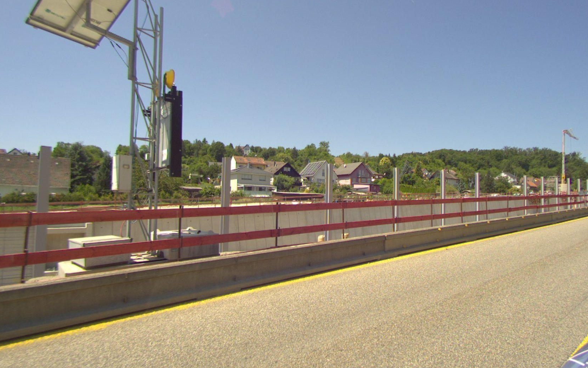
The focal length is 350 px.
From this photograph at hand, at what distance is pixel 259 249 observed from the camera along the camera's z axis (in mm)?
37711

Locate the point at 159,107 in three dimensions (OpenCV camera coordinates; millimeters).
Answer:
(-2755, -1516, 7237)

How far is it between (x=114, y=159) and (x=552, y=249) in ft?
32.0

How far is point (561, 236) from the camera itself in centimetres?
1089

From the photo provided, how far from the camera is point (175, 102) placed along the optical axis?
6391mm

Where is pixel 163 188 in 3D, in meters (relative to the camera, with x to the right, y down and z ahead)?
(-22.42, 0.67, 60.45)

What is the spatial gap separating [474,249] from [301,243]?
3376 cm

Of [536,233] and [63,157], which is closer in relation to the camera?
[536,233]

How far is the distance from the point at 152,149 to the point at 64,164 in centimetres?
6432

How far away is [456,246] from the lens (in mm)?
8926

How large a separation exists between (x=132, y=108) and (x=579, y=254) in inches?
391

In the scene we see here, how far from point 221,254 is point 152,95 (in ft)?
96.4

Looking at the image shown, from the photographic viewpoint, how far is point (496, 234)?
11072 millimetres

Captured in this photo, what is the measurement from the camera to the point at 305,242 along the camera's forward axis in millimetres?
42083

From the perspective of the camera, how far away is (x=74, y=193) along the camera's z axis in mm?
47571

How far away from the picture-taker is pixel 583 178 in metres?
43.7

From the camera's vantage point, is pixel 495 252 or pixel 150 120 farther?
pixel 495 252

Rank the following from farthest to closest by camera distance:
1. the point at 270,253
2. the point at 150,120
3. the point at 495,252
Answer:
the point at 270,253, the point at 495,252, the point at 150,120

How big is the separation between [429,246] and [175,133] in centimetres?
630

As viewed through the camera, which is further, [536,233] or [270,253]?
[270,253]

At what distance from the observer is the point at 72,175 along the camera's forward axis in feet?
217

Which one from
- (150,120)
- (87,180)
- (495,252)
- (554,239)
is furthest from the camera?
(87,180)

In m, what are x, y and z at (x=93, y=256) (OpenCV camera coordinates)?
(-15.77, 5.48, 27.73)
